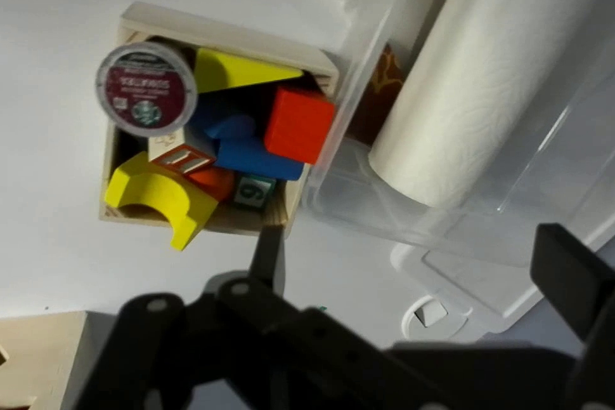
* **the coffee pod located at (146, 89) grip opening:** 2.0 inches
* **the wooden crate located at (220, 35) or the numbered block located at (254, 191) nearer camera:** the wooden crate
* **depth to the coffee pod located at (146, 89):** 9.5 inches
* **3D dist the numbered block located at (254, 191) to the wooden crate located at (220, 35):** 4.6 inches
